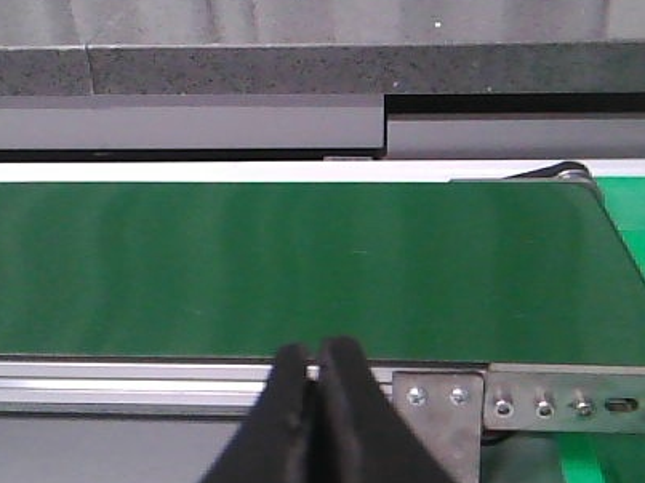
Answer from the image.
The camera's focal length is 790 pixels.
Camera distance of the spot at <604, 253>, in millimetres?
358 millimetres

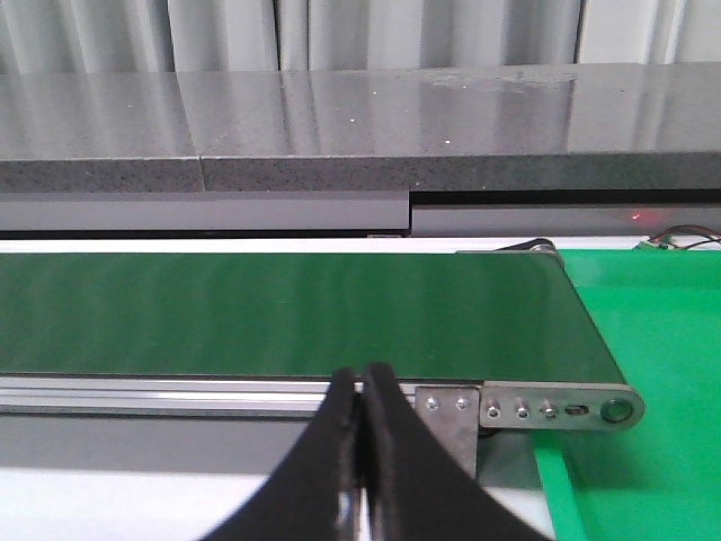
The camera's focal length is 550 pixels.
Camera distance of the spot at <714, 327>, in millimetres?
439 millimetres

